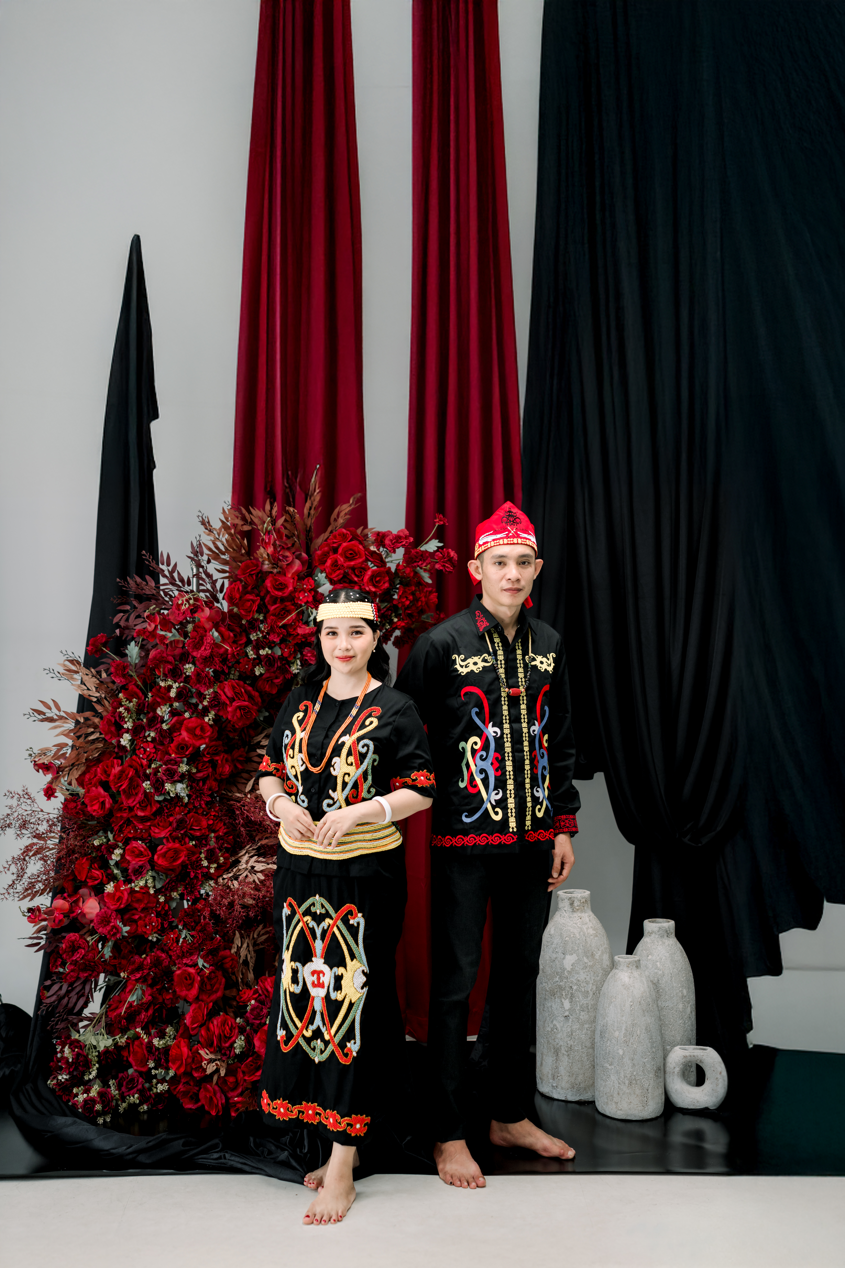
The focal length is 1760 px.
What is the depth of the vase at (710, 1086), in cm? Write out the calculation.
Edges: (696, 1045), (696, 1109)
Real size: about 19.0 cm
Apparent size = 1109 - 1045 = 64 px
Depth = focal length * real size / apparent size = 1760 * 19.0 / 64 = 522.5 cm
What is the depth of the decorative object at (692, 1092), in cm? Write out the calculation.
Edges: (694, 1045), (694, 1109)
Real size: about 19.0 cm
Apparent size = 1109 - 1045 = 64 px
Depth = focal length * real size / apparent size = 1760 * 19.0 / 64 = 522.5 cm
